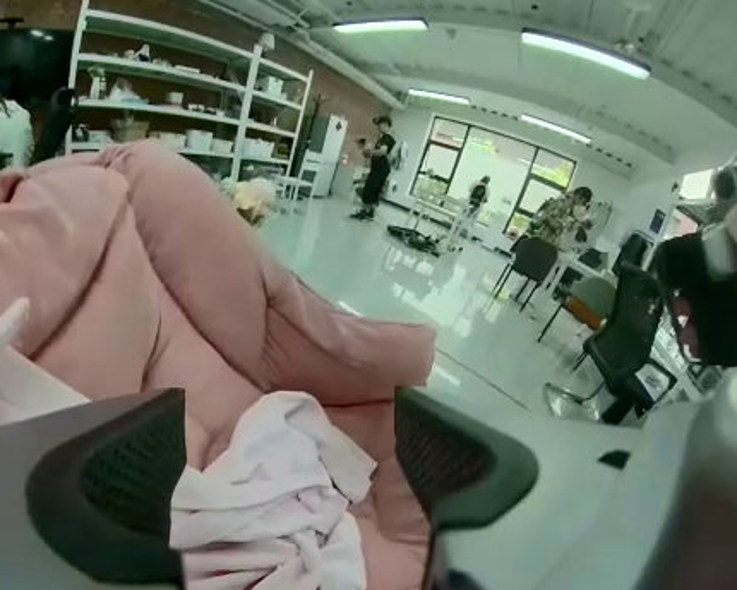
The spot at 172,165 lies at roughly 0.26m from the camera.
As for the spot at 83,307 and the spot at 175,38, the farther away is the spot at 175,38.
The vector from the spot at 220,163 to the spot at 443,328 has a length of 3.74m.
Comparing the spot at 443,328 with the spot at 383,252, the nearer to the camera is the spot at 443,328.
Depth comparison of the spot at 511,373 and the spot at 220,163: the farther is the spot at 220,163.
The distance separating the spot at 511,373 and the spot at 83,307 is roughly 2.35m.
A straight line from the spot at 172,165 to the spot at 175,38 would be 3.50m long.
